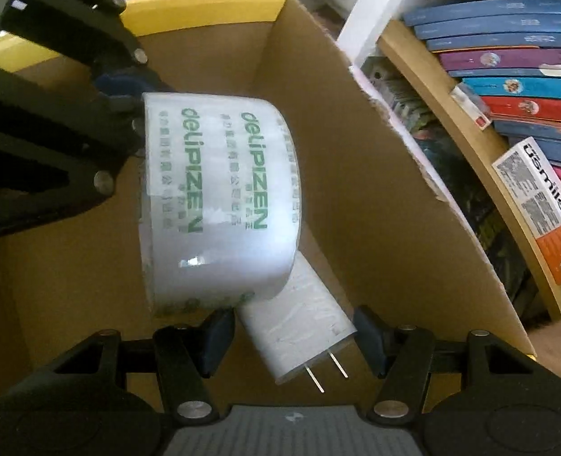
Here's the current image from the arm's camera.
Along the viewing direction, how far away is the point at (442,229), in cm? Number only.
13.3
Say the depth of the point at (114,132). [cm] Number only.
9.0
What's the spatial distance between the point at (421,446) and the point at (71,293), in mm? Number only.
201
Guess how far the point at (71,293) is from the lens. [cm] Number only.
17.5
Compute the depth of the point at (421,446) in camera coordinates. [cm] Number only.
4.3
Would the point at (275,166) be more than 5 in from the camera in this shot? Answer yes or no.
no
